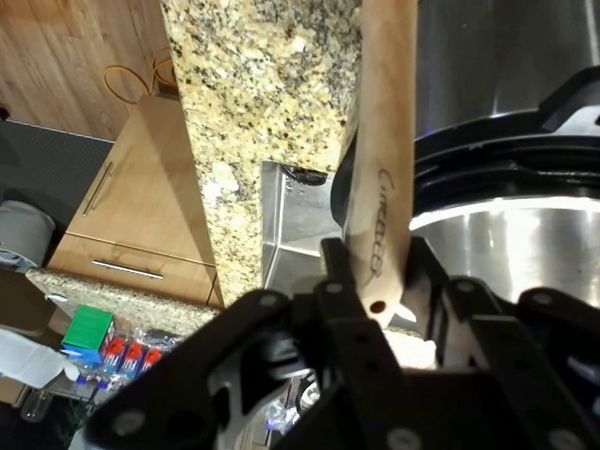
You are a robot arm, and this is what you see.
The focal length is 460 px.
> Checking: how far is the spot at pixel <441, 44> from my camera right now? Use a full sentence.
The distance between the lens and the spot at pixel <441, 44> is 0.279 metres.
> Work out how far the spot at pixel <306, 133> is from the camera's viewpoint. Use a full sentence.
The depth of the spot at pixel <306, 133> is 0.523 metres.
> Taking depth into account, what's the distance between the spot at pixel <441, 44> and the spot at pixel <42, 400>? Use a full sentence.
Between the spot at pixel <441, 44> and the spot at pixel <42, 400>, the distance is 5.440 metres.
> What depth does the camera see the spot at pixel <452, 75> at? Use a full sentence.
The camera is separated from the spot at pixel <452, 75> by 0.257 metres.
